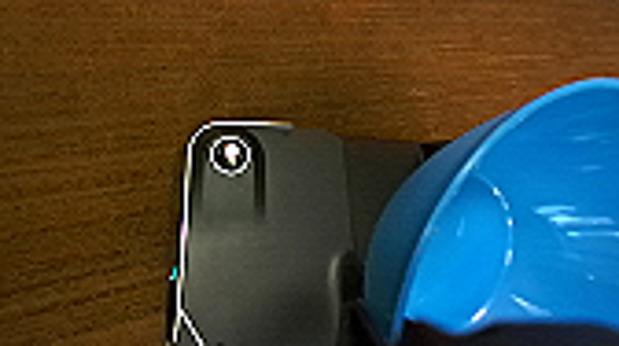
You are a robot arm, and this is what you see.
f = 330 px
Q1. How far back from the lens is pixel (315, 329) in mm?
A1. 444 millimetres

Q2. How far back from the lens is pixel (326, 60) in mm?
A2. 775 millimetres

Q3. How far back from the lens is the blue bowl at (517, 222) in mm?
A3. 182 millimetres

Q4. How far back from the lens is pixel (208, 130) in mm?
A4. 505 millimetres

